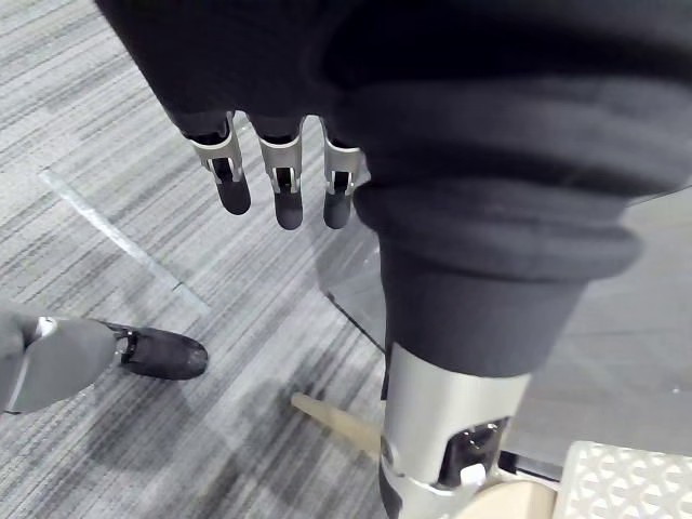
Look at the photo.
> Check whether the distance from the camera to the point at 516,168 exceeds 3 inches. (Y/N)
N
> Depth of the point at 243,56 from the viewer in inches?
2.4 inches
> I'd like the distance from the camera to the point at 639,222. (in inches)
9.0 inches
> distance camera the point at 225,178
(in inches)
6.1 inches
